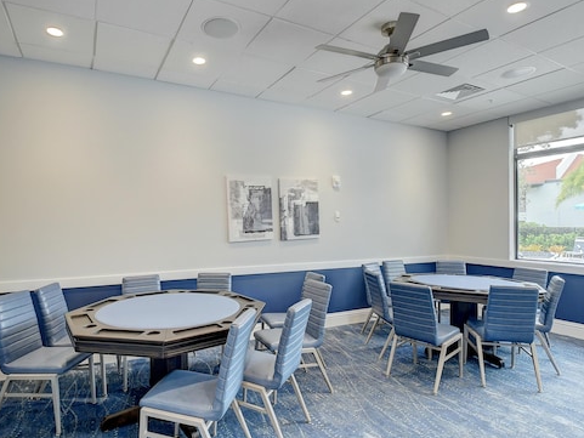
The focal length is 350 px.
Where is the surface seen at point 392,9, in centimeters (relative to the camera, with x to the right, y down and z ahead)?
(76, -162, 286)

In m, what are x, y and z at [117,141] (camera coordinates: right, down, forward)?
(-1.93, -0.85, 3.68)

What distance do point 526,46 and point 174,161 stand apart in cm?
370

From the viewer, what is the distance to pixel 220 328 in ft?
7.14

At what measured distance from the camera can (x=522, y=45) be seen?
3.54m

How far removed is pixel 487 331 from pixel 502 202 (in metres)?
3.20

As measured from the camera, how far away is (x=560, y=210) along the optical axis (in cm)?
541

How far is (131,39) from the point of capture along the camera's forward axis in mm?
3020

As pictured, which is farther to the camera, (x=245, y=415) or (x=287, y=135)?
(x=287, y=135)

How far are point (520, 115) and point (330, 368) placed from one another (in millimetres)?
4749

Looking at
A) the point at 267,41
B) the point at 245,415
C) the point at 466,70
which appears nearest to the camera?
the point at 245,415

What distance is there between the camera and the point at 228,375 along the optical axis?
180cm

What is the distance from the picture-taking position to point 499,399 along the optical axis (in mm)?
3122

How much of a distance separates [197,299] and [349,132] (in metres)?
3.61

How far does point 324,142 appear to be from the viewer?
17.1ft

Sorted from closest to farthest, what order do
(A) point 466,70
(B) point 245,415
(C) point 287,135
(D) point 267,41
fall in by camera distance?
(B) point 245,415
(D) point 267,41
(A) point 466,70
(C) point 287,135

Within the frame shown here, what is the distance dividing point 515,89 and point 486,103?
51 centimetres

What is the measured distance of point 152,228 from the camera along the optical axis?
12.6 feet

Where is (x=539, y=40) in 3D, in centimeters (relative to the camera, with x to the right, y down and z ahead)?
(220, -160, 347)

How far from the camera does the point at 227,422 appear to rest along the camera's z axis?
2.54 metres

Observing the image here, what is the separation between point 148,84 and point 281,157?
188cm

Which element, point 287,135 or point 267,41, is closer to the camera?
point 267,41

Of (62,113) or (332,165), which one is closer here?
(62,113)
